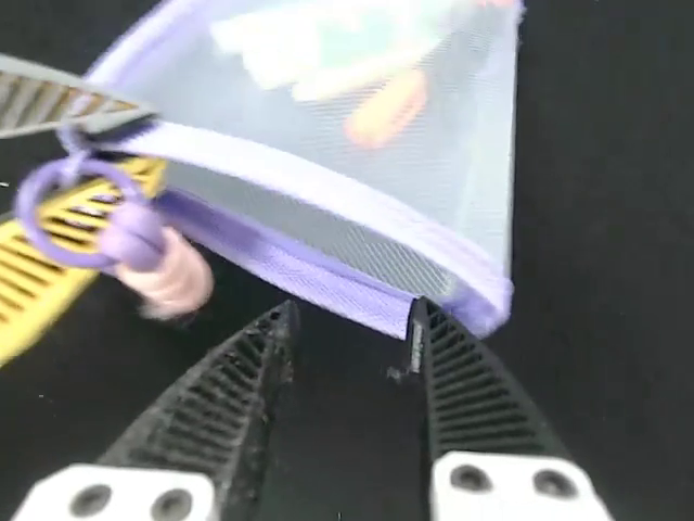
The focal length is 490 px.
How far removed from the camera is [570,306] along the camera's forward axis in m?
0.256

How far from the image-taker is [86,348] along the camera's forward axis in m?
0.233

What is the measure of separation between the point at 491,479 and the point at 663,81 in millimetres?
276

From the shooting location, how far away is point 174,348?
0.775ft

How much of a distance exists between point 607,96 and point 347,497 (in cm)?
24.7

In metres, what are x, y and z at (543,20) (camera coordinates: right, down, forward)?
(0.108, -0.123, 0.263)

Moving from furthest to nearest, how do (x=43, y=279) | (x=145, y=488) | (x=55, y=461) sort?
(x=55, y=461) > (x=43, y=279) > (x=145, y=488)

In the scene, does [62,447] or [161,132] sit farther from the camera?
[62,447]

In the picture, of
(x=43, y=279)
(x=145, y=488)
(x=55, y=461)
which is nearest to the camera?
(x=145, y=488)

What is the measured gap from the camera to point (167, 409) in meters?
0.092

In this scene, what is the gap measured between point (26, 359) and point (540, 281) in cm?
25.3

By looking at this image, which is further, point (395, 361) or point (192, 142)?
point (395, 361)

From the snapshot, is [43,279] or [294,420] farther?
[294,420]

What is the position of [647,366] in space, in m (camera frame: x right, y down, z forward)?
(0.160, 0.060, 0.258)

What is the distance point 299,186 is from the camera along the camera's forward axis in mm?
120

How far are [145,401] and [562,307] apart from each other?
21.2cm

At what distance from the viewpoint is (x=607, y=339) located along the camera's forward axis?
0.842 feet

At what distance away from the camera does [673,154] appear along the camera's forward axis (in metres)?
0.266

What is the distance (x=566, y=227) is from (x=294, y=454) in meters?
0.180

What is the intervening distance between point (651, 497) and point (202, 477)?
267mm

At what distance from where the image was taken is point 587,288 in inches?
10.14

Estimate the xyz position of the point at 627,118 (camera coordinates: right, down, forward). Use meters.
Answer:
(0.153, -0.071, 0.265)

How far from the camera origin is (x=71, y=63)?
0.237m
